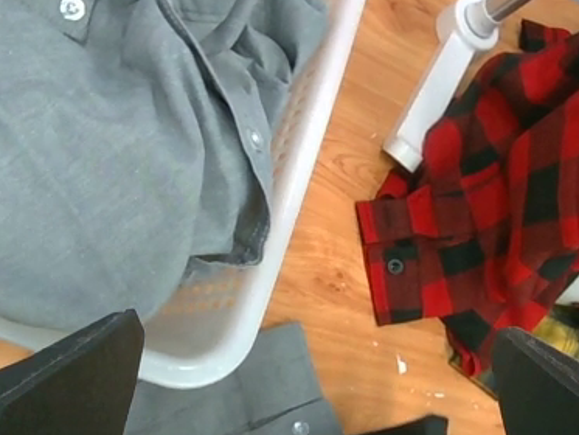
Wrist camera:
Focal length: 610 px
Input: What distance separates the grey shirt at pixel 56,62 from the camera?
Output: 10.8 in.
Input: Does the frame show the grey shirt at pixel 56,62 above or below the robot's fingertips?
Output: Above.
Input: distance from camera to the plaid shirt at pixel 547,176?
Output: 15.5 in.
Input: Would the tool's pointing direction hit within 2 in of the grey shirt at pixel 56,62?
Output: No.
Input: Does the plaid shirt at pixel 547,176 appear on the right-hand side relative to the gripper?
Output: Yes.
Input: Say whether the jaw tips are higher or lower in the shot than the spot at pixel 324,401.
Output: Higher.
